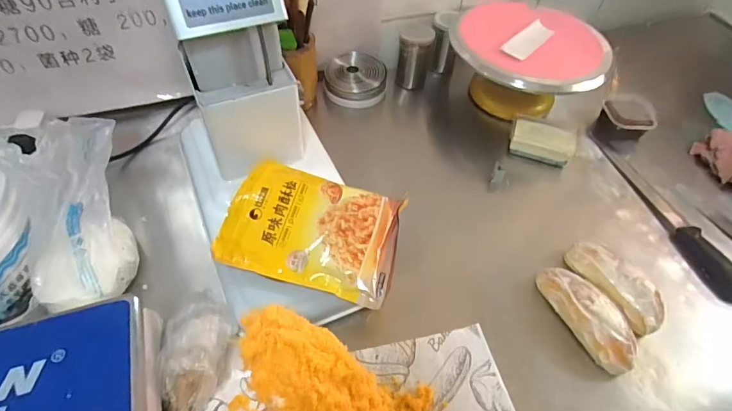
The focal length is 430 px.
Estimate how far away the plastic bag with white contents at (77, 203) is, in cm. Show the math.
Opposite edges: (53, 119), (86, 304)
Physical span ≈ 22.0 cm
Span in pixels = sqrt((86 - 53)^2 + (304 - 119)^2) = 188 px
Distance from the camera = focal length * physical span / span in pixels = 430 * 22.0 / 188 = 50.3 cm
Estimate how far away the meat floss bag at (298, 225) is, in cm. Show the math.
Opposite edges: (228, 209), (395, 256)
Physical span ≈ 23.2 cm
Span in pixels = sqrt((395 - 228)^2 + (256 - 209)^2) = 173 px
Distance from the camera = focal length * physical span / span in pixels = 430 * 23.2 / 173 = 57.7 cm
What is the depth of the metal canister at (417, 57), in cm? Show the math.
Opposite edges: (418, 23), (410, 90)
Physical span ≈ 13.8 cm
Span in pixels = sqrt((418 - 410)^2 + (90 - 23)^2) = 67 px
Distance from the camera = focal length * physical span / span in pixels = 430 * 13.8 / 67 = 88.6 cm
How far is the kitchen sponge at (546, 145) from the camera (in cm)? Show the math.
Opposite edges: (510, 132), (575, 151)
Physical span ≈ 12.2 cm
Span in pixels = sqrt((575 - 510)^2 + (151 - 132)^2) = 68 px
Distance from the camera = focal length * physical span / span in pixels = 430 * 12.2 / 68 = 77.1 cm
